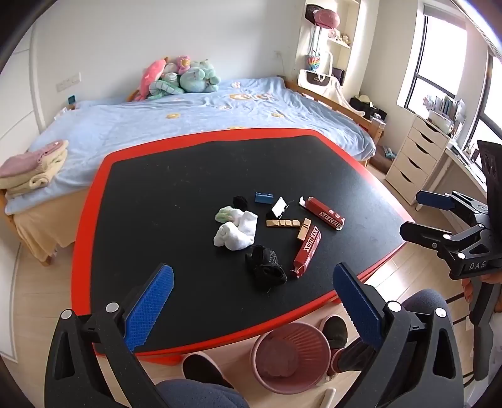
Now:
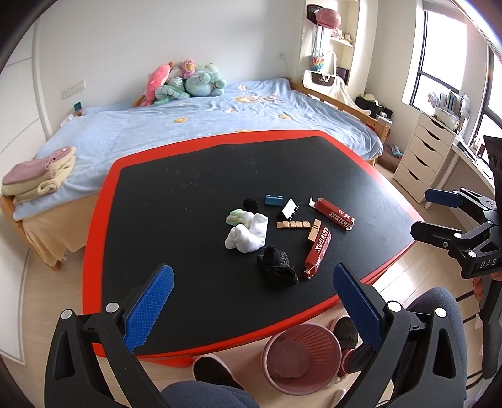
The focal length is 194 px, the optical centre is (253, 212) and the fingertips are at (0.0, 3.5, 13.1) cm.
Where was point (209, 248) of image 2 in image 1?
[199, 247]
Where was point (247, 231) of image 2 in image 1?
[236, 229]
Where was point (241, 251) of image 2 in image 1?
[230, 249]
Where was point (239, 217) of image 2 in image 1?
[228, 214]
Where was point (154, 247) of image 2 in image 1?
[145, 245]
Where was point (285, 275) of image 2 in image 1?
[274, 274]
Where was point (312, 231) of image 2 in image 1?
[302, 230]
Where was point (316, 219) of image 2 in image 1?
[306, 218]
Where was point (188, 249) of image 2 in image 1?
[178, 246]
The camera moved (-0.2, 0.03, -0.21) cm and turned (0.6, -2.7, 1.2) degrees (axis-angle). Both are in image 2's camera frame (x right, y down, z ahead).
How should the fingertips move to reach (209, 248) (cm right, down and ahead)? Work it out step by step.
Same point in image 1: (199, 247)
Lens distortion: small
Without the rotation = (199, 247) rotated by (-0.6, 2.7, -1.2) degrees = (209, 250)
Shift in y = 250 - 248 = 2 px, too small to triangulate
Estimated depth ~ 28.4 cm
Right of the camera ~ -6.6 cm
Down from the camera ~ 5.4 cm
Offset = (right, down, depth) - fingertips = (-6.6, 5.4, 28.4) - (0.0, 3.5, 13.1) = (-6.6, 1.9, 15.3) cm
Would the fingertips close on that exact spot? no
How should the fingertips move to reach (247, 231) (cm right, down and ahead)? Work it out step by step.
Same point in image 1: (236, 229)
Lens distortion: small
Without the rotation = (236, 229) rotated by (-0.6, 2.7, -1.2) degrees = (246, 231)
Shift in x = 246 - 247 = -1 px, too small to triangulate
Estimated depth ~ 26.4 cm
Right of the camera = (x - centre x) * depth / focal length = (247 - 253) * 26.4 / 194 = -0.8 cm
Down from the camera = (y - centre y) * depth / focal length = (231 - 212) * 26.4 / 194 = 2.6 cm
Offset = (right, down, depth) - fingertips = (-0.8, 2.6, 26.4) - (0.0, 3.5, 13.1) = (-0.8, -0.9, 13.3) cm
Would the fingertips close on that exact spot? no
